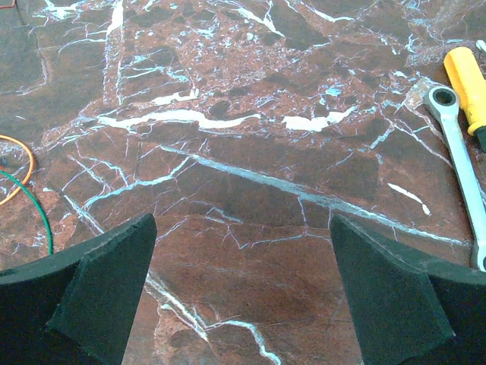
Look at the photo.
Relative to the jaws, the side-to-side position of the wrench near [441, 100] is 151 mm right.
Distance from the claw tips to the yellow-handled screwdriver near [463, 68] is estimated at 206 mm.
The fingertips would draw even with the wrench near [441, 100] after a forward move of 107 mm.
